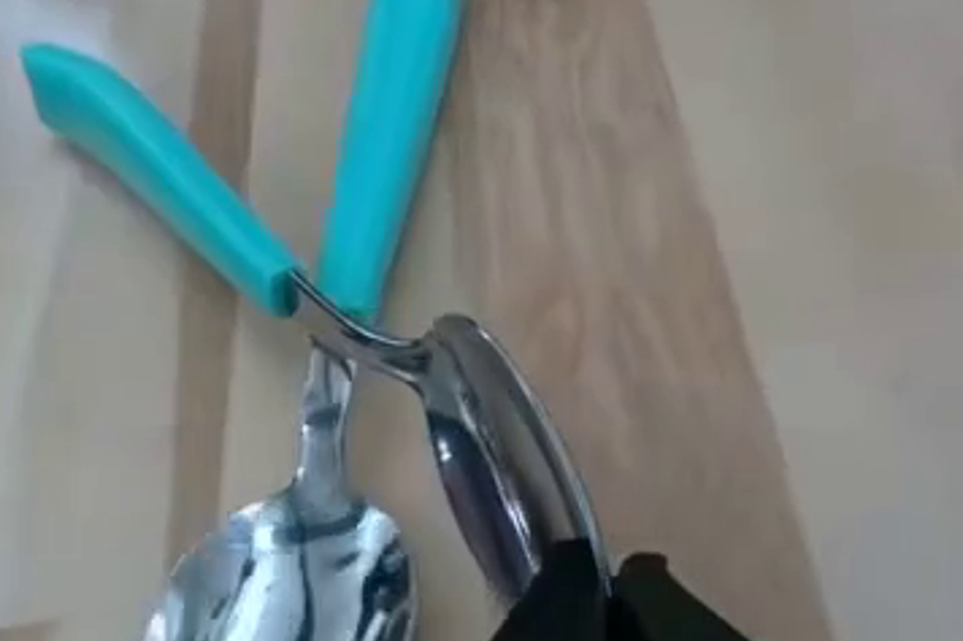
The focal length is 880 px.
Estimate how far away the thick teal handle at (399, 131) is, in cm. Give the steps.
Real size ≈ 1.4 cm
Edge pixels: (347, 121), (429, 138)
Size in the image = √((429 − 347)² + (138 − 121)²) = 84 px
Distance = focal length × real size / size in the image = 880 × 1.4 / 84 = 14.7 cm
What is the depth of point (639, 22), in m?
0.159
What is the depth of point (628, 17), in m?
0.160
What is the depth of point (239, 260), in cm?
13.7
